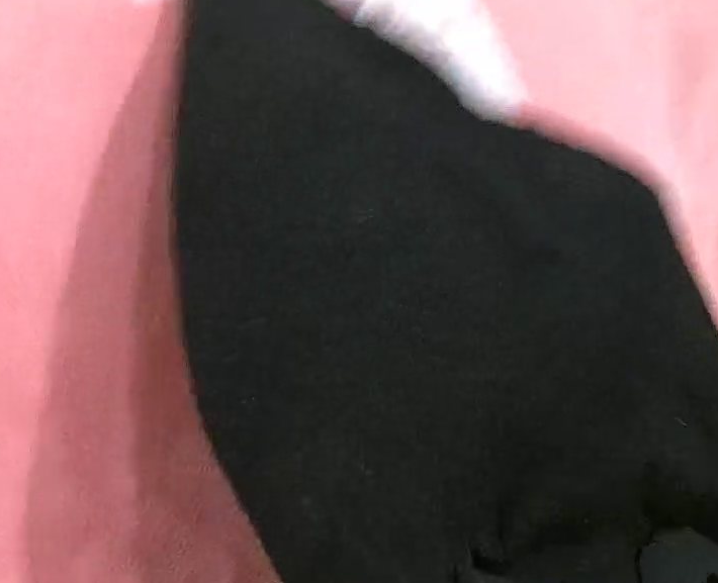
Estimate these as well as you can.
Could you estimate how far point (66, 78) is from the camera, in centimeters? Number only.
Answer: 19.3
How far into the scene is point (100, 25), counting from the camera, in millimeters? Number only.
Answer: 204
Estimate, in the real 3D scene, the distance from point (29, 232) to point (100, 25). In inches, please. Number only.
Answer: 3.4
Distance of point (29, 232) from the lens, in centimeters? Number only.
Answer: 17.6
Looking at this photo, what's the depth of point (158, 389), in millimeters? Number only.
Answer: 186
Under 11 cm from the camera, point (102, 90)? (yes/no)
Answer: No.
